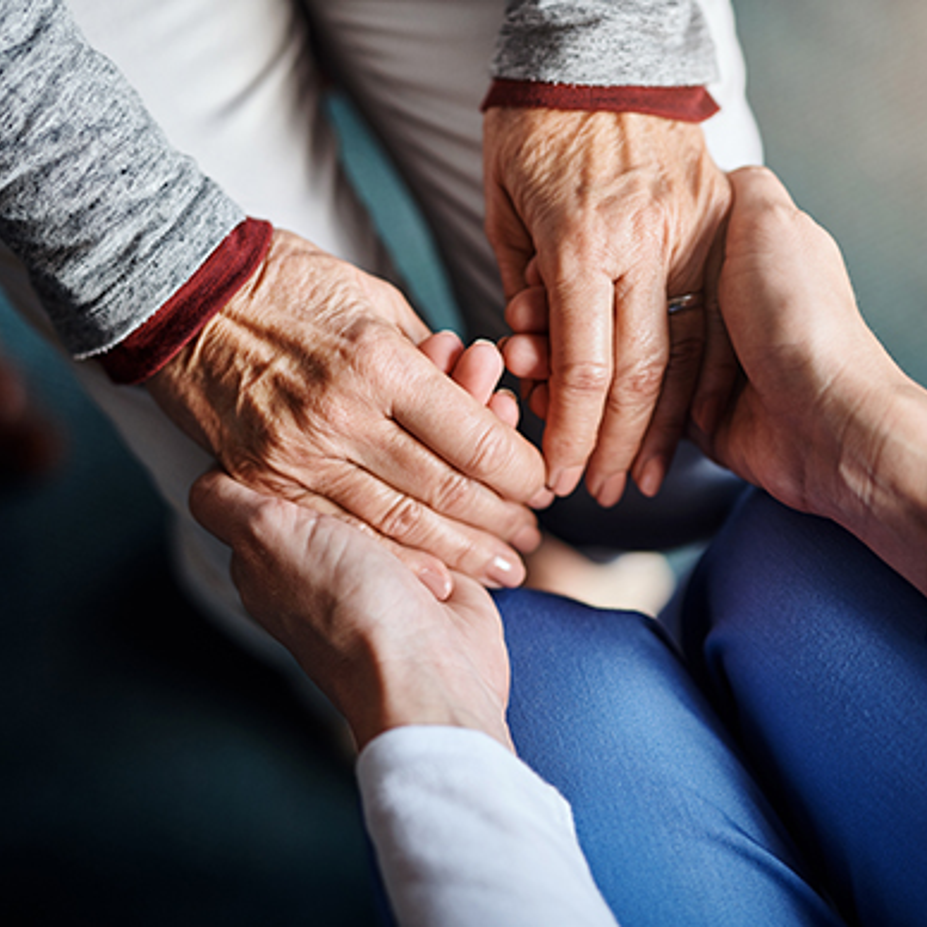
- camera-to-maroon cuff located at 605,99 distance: 40.0 cm
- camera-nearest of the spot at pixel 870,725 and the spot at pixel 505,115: the spot at pixel 870,725
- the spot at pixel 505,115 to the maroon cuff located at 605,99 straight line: 3.9 cm
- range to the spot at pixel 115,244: 35.9 cm
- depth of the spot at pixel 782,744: 36.5 cm
